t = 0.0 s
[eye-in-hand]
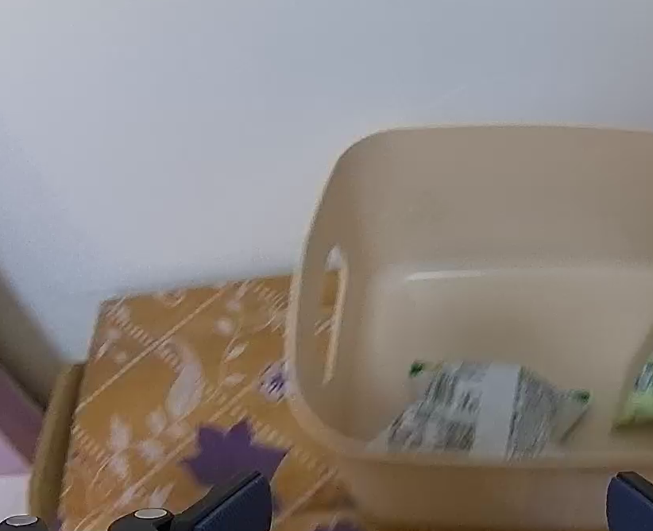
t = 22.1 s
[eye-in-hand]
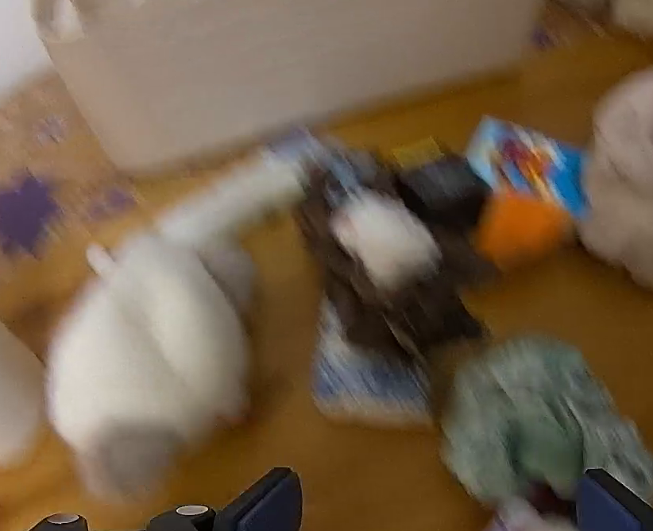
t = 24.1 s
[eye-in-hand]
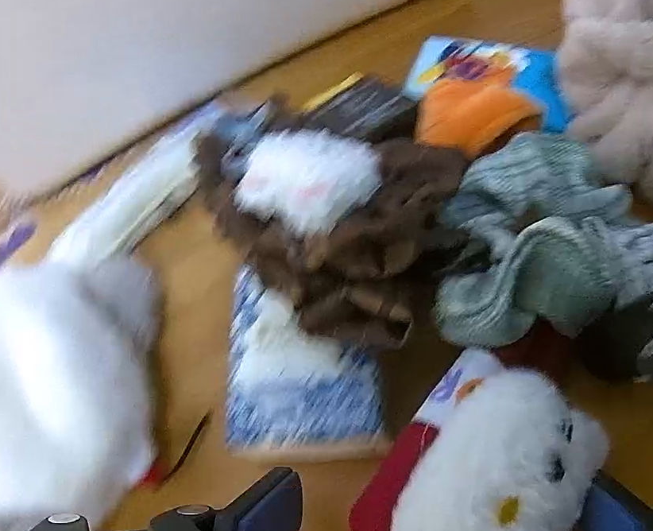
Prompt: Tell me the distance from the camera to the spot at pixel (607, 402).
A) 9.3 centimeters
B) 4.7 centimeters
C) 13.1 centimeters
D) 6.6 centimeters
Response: C

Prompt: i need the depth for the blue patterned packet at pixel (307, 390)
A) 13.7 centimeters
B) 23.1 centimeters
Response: A

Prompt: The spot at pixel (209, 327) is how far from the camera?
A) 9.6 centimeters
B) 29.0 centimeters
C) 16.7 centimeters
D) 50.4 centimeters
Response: C

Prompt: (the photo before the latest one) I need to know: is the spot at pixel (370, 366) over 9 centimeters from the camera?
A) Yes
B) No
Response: A

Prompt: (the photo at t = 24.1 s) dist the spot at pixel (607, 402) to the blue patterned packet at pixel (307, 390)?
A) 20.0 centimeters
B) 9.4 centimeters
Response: B

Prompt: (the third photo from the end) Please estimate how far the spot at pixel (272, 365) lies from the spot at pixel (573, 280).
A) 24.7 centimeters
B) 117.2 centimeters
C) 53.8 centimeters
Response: A

